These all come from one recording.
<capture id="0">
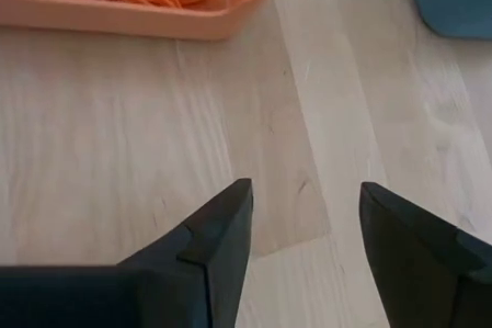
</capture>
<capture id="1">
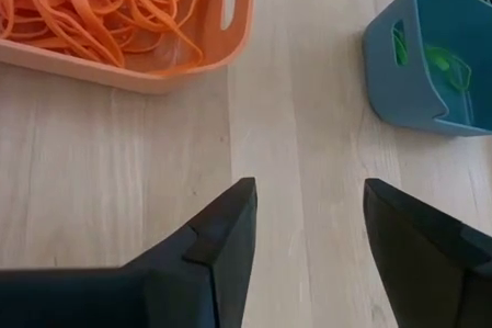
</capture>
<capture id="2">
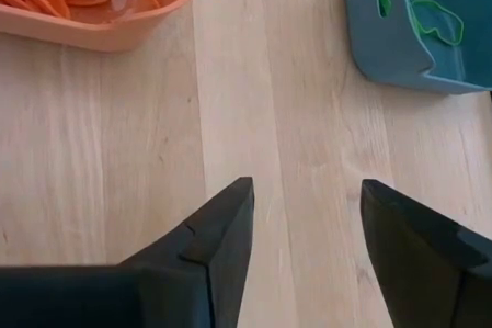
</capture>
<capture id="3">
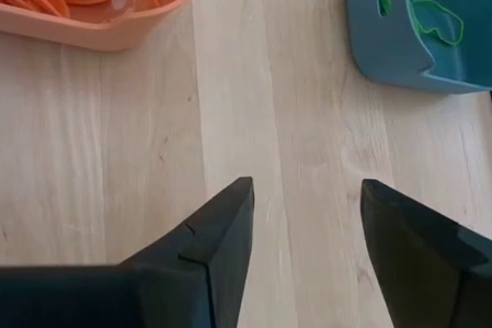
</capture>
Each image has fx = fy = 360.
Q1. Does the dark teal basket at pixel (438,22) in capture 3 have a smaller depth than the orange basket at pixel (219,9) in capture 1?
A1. no

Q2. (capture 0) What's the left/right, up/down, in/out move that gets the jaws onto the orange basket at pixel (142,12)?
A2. left: 6.4 cm, up: 5.1 cm, forward: 5.4 cm

